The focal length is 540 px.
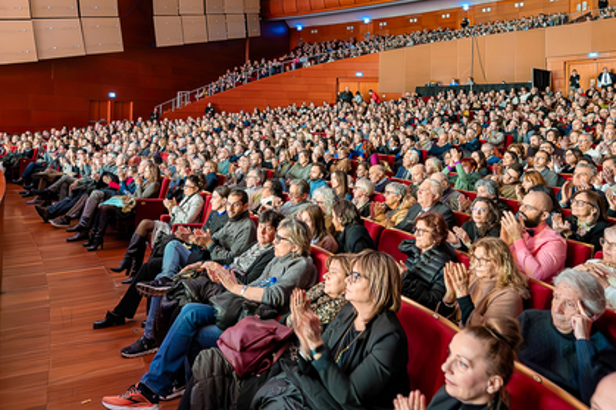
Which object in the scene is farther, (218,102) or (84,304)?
(218,102)

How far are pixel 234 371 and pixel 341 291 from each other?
1.54 feet

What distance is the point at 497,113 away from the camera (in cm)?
905

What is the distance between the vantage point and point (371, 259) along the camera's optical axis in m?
1.68

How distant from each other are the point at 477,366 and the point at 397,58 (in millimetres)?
15709

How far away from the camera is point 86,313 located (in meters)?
3.23

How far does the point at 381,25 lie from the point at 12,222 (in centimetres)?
1580

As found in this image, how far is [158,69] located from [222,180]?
37.3 feet

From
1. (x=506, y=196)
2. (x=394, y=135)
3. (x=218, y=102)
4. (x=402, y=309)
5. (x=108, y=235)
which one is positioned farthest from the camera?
(x=218, y=102)

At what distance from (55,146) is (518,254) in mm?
8769

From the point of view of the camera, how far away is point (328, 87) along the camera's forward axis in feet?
54.6

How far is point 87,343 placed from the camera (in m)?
2.86

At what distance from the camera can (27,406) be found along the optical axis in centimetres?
228

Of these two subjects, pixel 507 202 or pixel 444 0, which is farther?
pixel 444 0

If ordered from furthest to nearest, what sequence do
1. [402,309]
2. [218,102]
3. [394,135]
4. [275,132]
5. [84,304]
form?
[218,102] > [275,132] > [394,135] > [84,304] > [402,309]

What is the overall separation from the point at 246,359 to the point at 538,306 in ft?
3.44

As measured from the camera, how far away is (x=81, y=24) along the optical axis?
12999 mm

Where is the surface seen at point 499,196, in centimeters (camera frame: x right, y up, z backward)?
(139, 8, -405)

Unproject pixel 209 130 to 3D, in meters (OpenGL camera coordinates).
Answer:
(-2.02, 1.55, -10.72)

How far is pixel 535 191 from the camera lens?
3050 mm

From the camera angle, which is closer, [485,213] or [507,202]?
[485,213]

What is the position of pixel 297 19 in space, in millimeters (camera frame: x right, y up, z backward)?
(-419, 7184, -20144)

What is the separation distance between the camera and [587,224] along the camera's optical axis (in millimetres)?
2781
